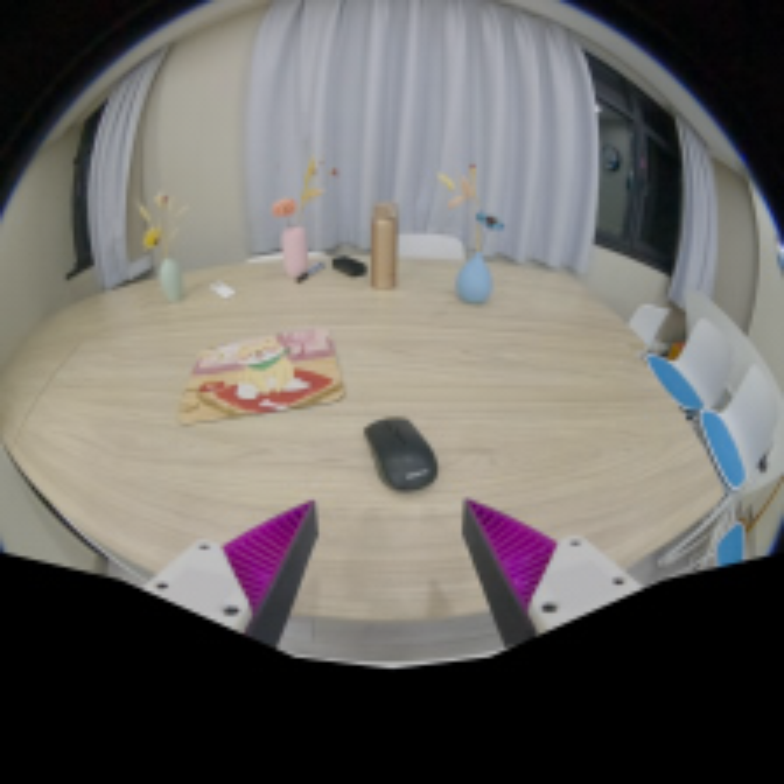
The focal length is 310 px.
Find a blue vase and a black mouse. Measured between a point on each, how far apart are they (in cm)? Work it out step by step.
Blue vase: pixel (474, 281), depth ≈ 64.1 cm
Black mouse: pixel (404, 460), depth ≈ 30.9 cm
Difference in the image plane ≈ 35.9 cm
Depth difference = 64.1 - 30.9 = 33.2 cm
Total distance = √(difference in the image plane² + depth difference²) = √(35.9² + 33.2²) = 48.9 cm
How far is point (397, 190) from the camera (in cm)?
112.2
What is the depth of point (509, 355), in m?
0.53
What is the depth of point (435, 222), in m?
1.24
